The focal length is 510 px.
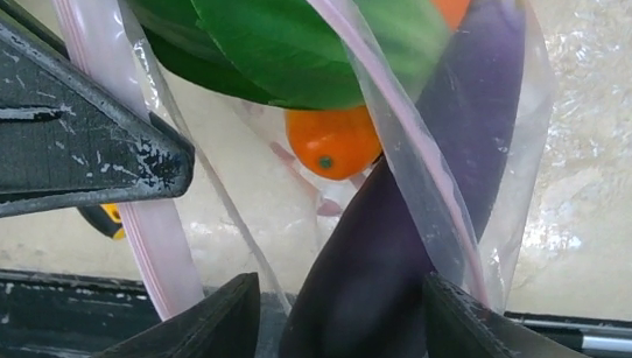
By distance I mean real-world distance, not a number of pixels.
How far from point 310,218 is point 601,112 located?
23.7cm

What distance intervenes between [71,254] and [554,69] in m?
0.436

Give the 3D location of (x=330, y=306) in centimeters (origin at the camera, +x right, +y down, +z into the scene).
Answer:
(0.4, 3.5, 14.2)

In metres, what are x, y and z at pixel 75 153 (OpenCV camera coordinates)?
(-0.060, -0.006, 0.129)

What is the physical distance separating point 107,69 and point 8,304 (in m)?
0.449

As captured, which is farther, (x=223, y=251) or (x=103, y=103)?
(x=223, y=251)

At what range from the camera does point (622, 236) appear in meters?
0.372

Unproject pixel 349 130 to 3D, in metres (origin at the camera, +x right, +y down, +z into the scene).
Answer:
(0.016, -0.023, 0.242)

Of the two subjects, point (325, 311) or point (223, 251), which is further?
point (223, 251)

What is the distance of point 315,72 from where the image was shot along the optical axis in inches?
6.87

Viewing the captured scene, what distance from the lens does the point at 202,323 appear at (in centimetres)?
9.8

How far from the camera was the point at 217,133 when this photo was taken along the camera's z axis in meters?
0.419

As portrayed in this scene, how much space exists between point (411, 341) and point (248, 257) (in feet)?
0.990

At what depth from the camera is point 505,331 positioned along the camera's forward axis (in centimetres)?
9.5

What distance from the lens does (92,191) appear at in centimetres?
13.1

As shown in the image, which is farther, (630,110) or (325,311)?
(630,110)

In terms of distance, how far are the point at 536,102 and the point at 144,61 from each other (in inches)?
12.19

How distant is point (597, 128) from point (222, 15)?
1.035ft

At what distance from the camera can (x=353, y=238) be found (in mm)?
151

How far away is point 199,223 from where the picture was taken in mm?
438

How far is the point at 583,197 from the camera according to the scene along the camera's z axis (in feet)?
1.221

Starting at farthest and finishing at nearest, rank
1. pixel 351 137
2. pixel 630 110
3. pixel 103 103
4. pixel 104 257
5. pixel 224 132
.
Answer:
1. pixel 104 257
2. pixel 224 132
3. pixel 630 110
4. pixel 351 137
5. pixel 103 103

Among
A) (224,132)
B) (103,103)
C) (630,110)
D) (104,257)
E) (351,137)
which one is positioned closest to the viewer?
(103,103)
